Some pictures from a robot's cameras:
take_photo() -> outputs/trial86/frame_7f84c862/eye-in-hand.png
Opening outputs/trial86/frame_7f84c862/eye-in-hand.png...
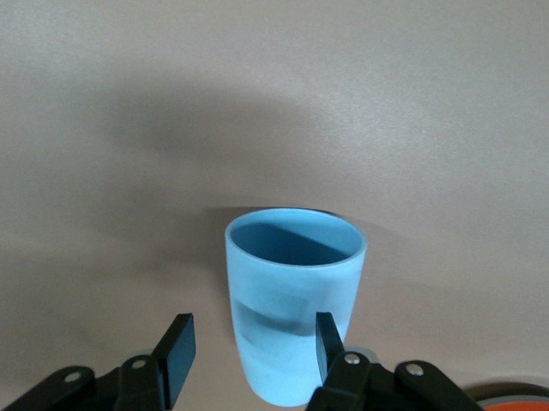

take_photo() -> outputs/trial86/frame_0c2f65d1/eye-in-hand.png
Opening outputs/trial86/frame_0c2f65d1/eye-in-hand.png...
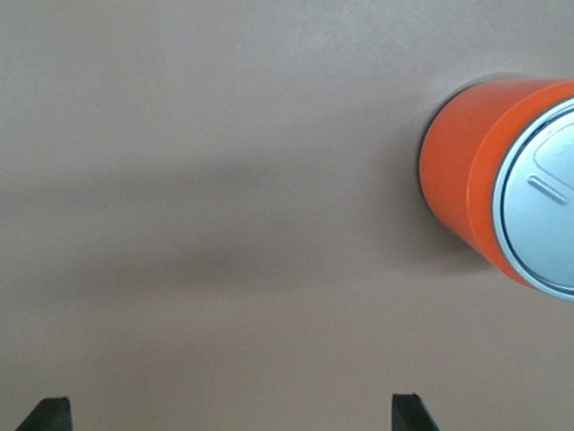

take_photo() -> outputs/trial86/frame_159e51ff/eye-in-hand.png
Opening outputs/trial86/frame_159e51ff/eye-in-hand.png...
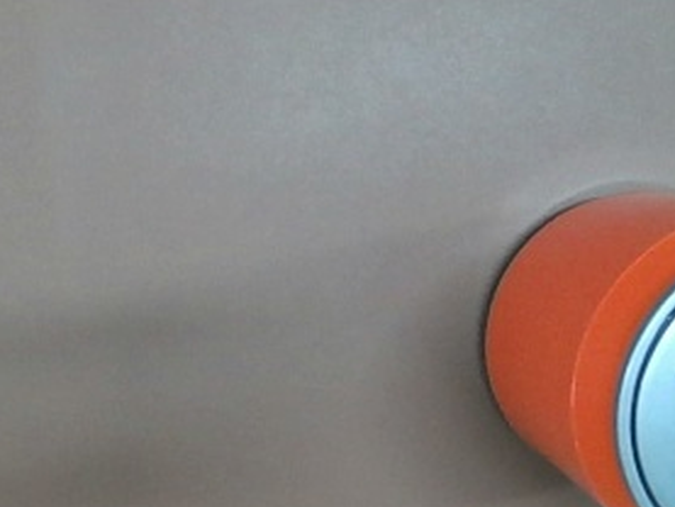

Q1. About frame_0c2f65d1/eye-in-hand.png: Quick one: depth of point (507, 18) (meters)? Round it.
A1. 0.57 m.

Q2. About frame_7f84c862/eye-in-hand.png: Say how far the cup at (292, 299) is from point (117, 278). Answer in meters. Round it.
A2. Roughly 0.15 m.

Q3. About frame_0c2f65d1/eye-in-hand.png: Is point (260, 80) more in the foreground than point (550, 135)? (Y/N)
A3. N.

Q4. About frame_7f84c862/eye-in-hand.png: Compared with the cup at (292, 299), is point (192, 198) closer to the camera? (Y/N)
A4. N.

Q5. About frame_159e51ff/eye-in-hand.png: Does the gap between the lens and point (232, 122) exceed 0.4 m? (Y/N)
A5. Y.

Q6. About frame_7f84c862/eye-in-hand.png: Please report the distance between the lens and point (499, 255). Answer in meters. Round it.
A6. The depth is 0.22 m.

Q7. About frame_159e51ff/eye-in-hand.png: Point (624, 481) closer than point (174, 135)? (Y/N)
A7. Y.

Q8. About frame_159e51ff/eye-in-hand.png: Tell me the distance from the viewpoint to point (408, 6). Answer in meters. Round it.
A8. Looks like 0.60 m.

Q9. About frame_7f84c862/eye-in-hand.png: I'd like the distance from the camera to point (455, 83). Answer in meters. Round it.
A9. About 0.19 m from the camera.

